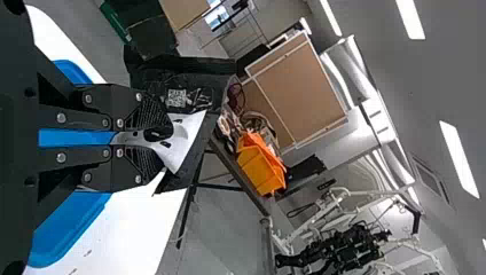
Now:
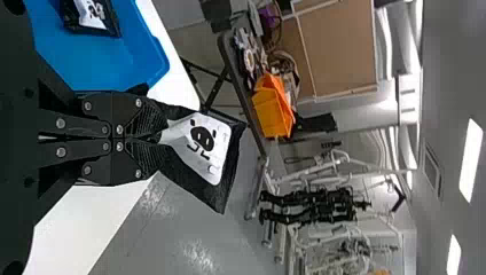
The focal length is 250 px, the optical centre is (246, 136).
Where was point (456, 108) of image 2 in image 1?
[423, 115]
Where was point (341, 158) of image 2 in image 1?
[341, 195]
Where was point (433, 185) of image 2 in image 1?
[438, 192]
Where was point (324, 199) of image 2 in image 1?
[343, 243]
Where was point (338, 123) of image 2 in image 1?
[325, 161]
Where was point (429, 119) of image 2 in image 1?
[402, 133]
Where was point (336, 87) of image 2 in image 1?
[311, 129]
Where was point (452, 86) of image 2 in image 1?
[409, 98]
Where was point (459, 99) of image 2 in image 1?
[421, 107]
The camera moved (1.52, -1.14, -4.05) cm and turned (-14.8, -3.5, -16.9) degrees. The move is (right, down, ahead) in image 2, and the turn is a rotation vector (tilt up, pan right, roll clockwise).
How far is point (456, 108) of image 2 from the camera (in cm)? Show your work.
In image 1: (423, 115)
Lens distortion: small
Corrected for the turn = (423, 115) rotated by (14.8, 3.5, 16.9) degrees = (461, 106)
Disparity in x = 461 - 456 = 5 px, too small to triangulate
Depth ≈ 339.0 cm
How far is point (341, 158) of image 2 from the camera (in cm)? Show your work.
In image 1: (341, 195)
Lens distortion: small
Corrected for the turn = (341, 195) rotated by (14.8, 3.5, 16.9) degrees = (343, 157)
Disparity in x = 343 - 341 = 2 px, too small to triangulate
Depth ≈ 346.9 cm
